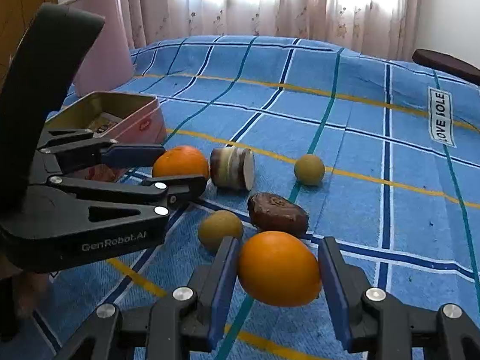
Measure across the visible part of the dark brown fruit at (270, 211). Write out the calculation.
Actual size ≈ 3.9 cm
Opposite edges: (248, 208), (308, 218)
Apparent size = √((308 − 248)² + (218 − 208)²) = 61 px
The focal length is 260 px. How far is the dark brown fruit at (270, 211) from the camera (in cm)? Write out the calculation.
Distance = focal length × actual size / apparent size = 260 × 3.9 / 61 = 16.6 cm
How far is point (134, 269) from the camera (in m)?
0.149
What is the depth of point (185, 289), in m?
0.076
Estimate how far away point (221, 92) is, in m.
0.372
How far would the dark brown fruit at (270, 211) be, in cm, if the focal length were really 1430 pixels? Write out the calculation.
Distance = focal length × actual size / apparent size = 1430 × 3.9 / 61 = 91.4 cm
